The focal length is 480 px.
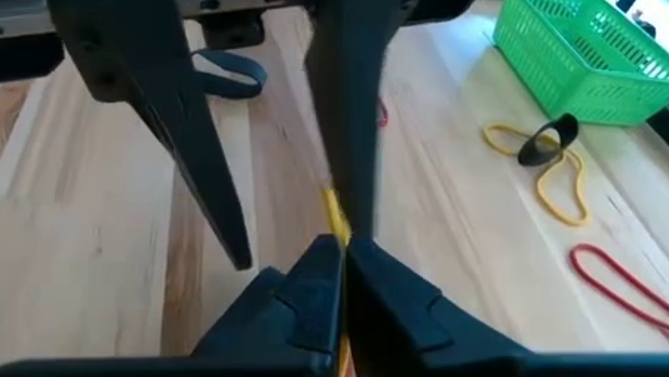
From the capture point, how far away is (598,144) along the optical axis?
1.309 ft

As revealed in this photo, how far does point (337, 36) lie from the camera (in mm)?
132

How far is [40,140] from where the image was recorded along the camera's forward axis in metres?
0.250

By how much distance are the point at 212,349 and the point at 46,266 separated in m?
0.088

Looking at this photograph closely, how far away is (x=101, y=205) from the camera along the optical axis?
233 mm

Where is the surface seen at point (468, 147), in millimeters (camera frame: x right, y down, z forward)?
(94, -30, 350)

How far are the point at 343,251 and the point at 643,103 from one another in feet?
1.304

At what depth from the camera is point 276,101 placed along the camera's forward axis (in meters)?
0.328

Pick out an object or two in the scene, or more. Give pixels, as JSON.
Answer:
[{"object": "yellow band", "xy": [338, 214]}]

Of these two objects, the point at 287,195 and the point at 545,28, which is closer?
the point at 287,195

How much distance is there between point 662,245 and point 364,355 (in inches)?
12.74

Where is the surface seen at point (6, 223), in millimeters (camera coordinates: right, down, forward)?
(-152, 16, 212)

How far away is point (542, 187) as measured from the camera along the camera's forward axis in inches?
13.36

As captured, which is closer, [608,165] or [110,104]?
[110,104]

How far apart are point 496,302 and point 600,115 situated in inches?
8.96

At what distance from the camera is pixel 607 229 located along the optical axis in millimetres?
328

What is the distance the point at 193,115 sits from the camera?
0.119 metres

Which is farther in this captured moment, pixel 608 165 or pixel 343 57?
pixel 608 165
